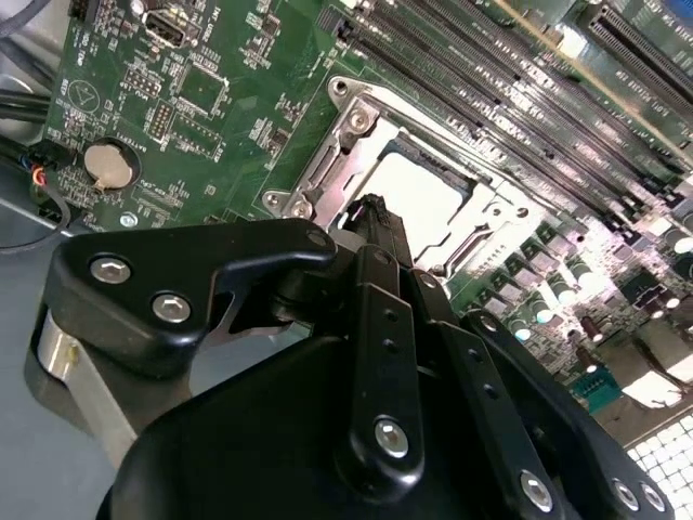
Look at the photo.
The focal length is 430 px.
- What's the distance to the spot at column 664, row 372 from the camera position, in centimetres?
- 20.2 centimetres
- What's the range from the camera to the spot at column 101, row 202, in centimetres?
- 19.7 centimetres
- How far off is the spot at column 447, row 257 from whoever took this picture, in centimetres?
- 19.7 centimetres
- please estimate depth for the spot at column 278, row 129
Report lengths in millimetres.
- 175 millimetres
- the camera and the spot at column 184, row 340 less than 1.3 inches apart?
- No
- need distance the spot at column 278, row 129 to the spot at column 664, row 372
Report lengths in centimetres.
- 21.1 centimetres
